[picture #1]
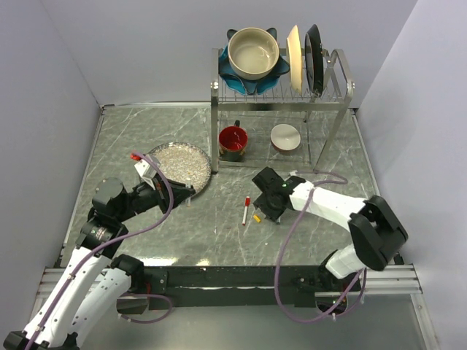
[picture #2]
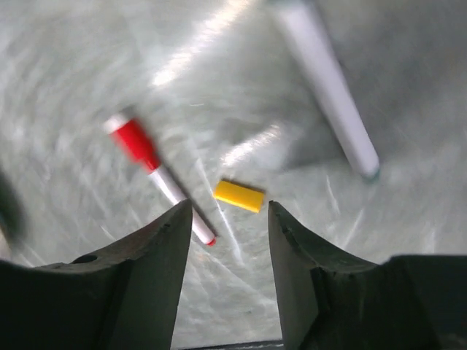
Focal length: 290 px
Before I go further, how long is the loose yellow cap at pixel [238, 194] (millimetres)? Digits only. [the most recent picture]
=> 30
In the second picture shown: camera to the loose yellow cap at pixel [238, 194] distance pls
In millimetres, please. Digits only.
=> 177
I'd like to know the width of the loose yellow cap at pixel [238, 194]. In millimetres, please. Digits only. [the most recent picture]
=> 12
